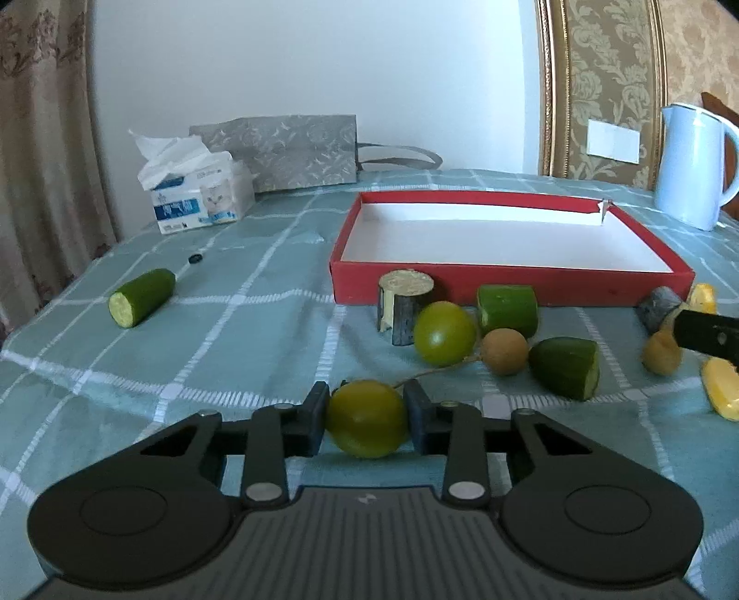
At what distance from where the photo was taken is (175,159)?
397 mm

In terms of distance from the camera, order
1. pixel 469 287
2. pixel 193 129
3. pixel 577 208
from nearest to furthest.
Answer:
pixel 469 287 < pixel 577 208 < pixel 193 129

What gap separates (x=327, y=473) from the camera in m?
0.137

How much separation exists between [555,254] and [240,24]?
0.888 metres

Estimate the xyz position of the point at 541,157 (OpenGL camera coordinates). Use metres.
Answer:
(0.403, 0.349, -0.675)

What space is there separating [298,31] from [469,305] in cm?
80.9

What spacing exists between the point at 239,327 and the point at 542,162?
75.6 cm

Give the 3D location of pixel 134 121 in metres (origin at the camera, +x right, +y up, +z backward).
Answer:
(-0.685, 0.551, -0.736)

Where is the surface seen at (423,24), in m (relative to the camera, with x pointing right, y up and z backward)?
(0.133, 0.671, -0.607)

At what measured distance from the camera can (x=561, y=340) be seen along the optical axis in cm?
16.3

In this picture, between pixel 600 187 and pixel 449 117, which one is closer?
pixel 600 187

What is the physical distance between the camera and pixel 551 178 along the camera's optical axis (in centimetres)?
61.3

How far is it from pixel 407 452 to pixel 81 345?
276 millimetres

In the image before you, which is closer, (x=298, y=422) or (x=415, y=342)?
(x=298, y=422)

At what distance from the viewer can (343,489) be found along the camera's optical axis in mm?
61

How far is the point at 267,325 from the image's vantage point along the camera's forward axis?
0.233m

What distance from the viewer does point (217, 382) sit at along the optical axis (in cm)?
18.7

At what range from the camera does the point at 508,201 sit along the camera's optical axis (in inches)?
14.70

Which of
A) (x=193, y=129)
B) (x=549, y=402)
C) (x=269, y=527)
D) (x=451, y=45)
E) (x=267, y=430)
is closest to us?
(x=269, y=527)

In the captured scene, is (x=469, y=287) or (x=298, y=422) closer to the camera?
(x=298, y=422)

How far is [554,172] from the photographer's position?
686mm

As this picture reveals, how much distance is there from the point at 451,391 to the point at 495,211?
27.9 centimetres

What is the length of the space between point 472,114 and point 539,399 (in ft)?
2.566
